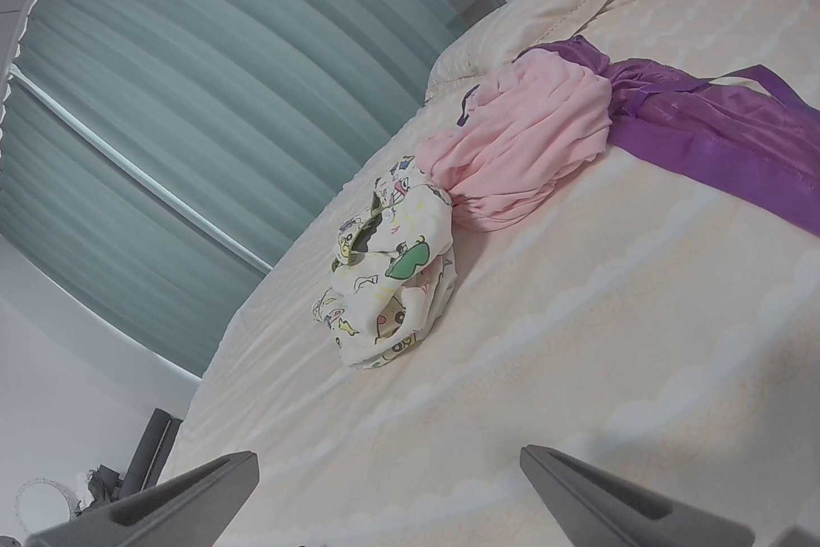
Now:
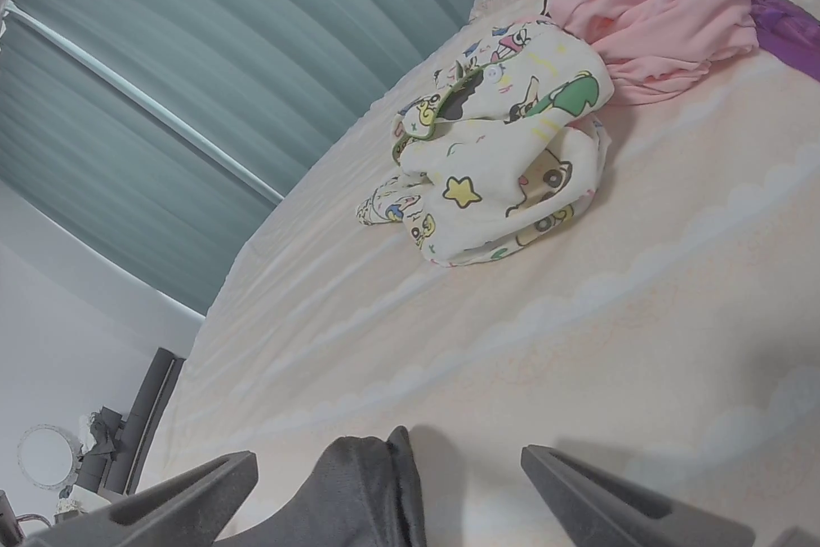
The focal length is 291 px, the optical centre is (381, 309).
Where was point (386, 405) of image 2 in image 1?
[312, 464]
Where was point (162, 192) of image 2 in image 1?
[159, 261]
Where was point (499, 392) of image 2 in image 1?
[362, 458]
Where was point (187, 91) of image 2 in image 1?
[180, 169]
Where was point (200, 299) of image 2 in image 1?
[197, 361]
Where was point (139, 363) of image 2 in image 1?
[136, 423]
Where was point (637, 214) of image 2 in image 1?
[452, 340]
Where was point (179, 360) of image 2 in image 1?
[176, 421]
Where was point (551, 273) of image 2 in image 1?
[399, 381]
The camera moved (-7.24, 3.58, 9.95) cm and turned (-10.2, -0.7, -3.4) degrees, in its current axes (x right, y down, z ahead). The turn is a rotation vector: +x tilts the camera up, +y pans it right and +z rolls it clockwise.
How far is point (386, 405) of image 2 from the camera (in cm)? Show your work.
In image 1: (312, 464)
Lens distortion: too large to triangulate
Depth by eye ≈ 17.7 cm
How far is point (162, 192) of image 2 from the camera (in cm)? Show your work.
In image 1: (159, 261)
Lens distortion: too large to triangulate
Depth by eye ≈ 154.2 cm
